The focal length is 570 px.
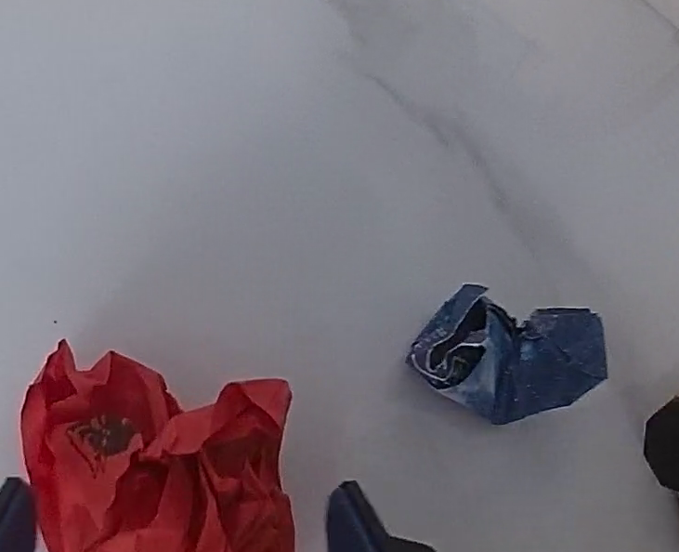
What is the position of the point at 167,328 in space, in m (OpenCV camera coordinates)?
(-0.047, 0.014, 0.151)

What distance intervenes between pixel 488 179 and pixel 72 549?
198mm

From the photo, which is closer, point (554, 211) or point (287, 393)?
point (287, 393)

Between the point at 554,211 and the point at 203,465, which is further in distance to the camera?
the point at 554,211

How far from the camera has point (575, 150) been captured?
267 millimetres

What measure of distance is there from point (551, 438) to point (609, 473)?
0.110ft

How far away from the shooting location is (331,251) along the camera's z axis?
0.599 ft

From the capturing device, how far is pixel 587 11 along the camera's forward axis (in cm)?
37.5

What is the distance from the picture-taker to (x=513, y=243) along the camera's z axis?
216 millimetres

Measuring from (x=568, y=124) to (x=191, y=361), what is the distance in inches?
9.01

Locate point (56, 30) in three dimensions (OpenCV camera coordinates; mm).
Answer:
(-102, -101, 190)

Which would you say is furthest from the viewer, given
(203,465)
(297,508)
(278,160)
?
(278,160)

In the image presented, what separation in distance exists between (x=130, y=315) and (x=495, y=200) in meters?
0.15

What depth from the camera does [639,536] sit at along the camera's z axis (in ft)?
0.60

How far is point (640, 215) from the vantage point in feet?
0.88

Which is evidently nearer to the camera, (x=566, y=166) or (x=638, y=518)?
(x=638, y=518)

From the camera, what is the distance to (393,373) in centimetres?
17.1

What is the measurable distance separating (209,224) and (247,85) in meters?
0.07

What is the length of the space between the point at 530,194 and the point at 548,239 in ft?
0.07

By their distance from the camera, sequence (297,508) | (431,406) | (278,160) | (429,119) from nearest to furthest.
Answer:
(297,508)
(431,406)
(278,160)
(429,119)

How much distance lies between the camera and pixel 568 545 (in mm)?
170

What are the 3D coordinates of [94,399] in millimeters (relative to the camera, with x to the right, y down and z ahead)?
(-51, 26, 111)

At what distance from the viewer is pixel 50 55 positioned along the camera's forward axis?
0.599 feet
